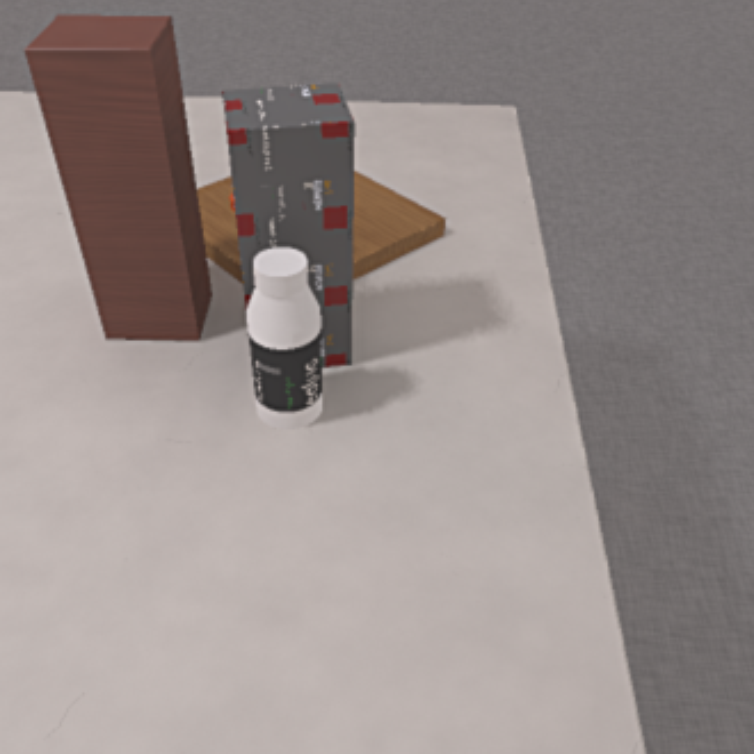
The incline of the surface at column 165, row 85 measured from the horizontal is 89°.
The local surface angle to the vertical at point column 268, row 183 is 0°.
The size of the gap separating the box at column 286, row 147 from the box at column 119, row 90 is 33 millimeters.
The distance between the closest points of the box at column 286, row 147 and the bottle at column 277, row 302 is 13 millimeters.
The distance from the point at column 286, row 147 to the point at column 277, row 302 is 83 millimeters.
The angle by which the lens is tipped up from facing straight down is 49°.
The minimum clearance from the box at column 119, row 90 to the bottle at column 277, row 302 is 75 millimeters.
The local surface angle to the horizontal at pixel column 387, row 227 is 0°.
